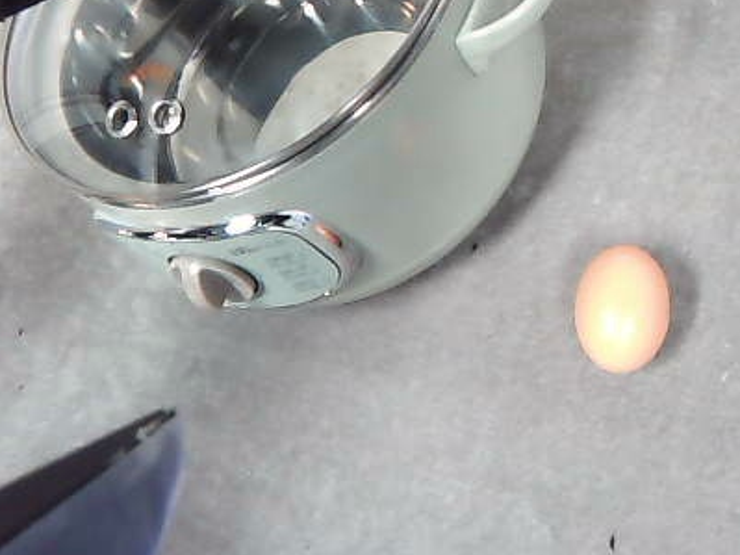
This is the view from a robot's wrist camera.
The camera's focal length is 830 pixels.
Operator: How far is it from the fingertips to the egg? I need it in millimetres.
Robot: 242 mm
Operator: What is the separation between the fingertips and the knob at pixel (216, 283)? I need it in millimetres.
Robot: 269 mm
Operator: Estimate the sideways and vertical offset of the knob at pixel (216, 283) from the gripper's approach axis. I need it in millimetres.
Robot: left by 120 mm, down by 68 mm
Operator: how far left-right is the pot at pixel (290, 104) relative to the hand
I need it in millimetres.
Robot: left by 115 mm
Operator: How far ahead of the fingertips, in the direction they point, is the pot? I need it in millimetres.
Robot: 376 mm
